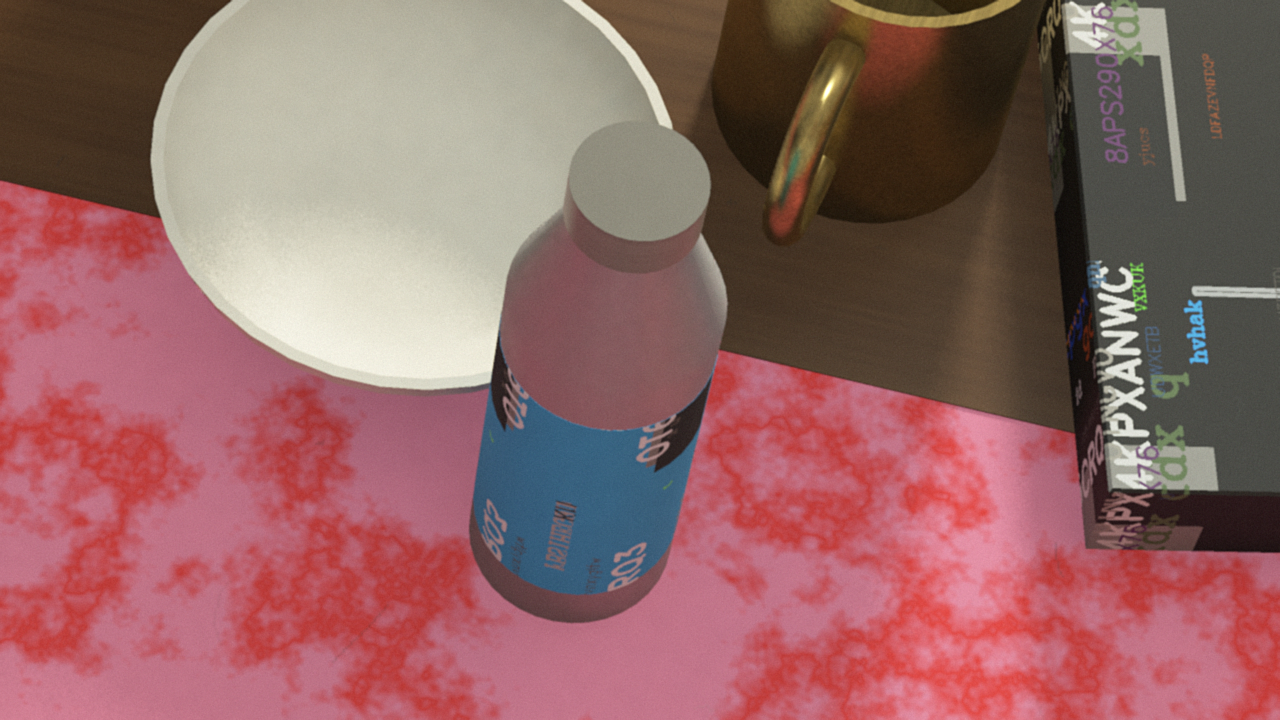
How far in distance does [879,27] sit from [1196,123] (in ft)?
0.346

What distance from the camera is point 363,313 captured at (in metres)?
1.076

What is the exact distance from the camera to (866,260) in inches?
43.48

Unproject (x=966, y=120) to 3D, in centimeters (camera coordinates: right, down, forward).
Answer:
(8.0, -5.9, 108.0)

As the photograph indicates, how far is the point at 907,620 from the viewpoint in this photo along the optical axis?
105.4 centimetres

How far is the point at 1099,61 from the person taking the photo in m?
1.105

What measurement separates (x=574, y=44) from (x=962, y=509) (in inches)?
5.98

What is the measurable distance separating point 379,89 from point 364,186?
0.028m

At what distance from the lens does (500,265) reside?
1.087 m

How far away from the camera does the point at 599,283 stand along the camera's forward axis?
932mm

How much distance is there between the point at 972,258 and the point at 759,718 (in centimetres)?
14.3

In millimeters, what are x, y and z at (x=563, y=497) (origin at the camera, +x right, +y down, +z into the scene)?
(-17, 31, 992)

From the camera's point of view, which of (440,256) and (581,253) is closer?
(581,253)

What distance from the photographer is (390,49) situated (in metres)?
1.107

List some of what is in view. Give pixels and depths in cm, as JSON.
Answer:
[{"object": "bowl", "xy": [380, 171], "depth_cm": 109.7}]

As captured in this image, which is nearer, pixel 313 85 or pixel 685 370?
pixel 685 370

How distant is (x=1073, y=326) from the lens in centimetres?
108.9
